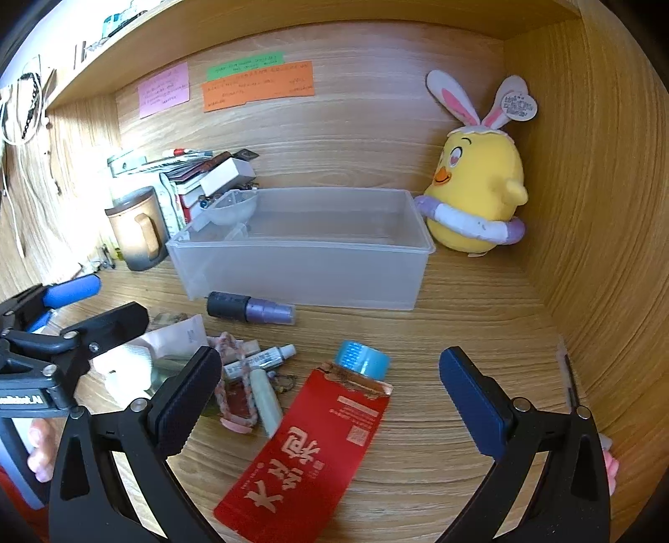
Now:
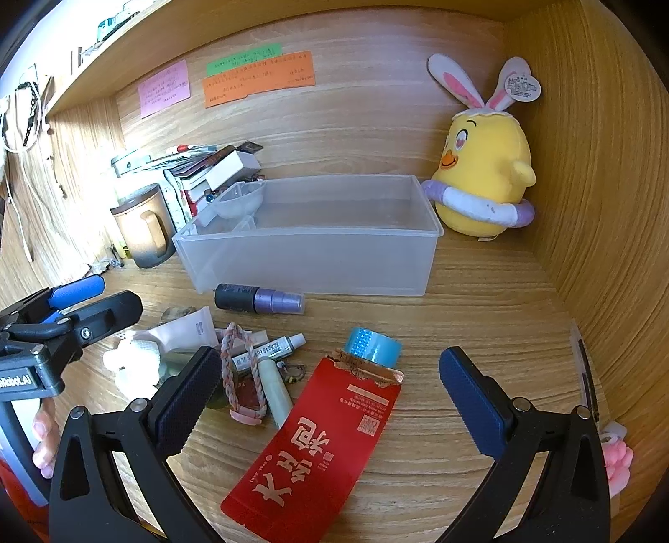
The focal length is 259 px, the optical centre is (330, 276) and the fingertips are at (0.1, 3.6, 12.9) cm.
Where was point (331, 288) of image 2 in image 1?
[322, 300]
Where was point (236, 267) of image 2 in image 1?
[228, 275]
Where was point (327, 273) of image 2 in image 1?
[318, 286]
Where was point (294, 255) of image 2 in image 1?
[287, 267]
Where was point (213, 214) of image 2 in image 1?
[206, 220]
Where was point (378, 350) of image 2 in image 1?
[367, 363]
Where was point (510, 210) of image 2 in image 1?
[501, 227]
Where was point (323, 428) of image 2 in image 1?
[313, 438]
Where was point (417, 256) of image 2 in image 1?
[407, 271]
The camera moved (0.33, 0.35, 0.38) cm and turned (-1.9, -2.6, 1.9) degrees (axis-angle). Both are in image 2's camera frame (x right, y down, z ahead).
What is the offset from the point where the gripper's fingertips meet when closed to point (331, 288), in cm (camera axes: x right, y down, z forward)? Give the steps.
Match in image 1: (322, 300)
Lens distortion: small
Without the rotation = (322, 300) rotated by (1.9, 2.6, -1.9) degrees = (334, 291)
Parallax in x = 334 - 331 = 3 px, too small to triangulate
Depth by eye ~ 24.9 cm
Right of the camera = (x - centre x) * depth / focal length = (331 - 330) * 24.9 / 259 = 0.1 cm
Down from the camera = (y - centre y) * depth / focal length = (288 - 276) * 24.9 / 259 = 1.2 cm
Offset = (right, down, depth) - fingertips = (0.1, 1.2, 24.9) - (0.1, 3.6, 12.9) = (0.0, -2.4, 12.0) cm
Between the fingers? no
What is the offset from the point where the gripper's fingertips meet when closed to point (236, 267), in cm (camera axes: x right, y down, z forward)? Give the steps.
Match in image 1: (228, 275)
Lens distortion: small
Without the rotation = (228, 275) rotated by (1.9, 2.6, -1.9) degrees = (241, 270)
Parallax in x = 241 - 236 = 5 px, too small to triangulate
Depth by eye ~ 24.5 cm
Right of the camera ~ -9.3 cm
Down from the camera ~ -1.0 cm
Offset = (right, down, depth) - fingertips = (-9.3, -1.0, 24.5) - (0.1, 3.6, 12.9) = (-9.4, -4.6, 11.6) cm
Between the fingers? no
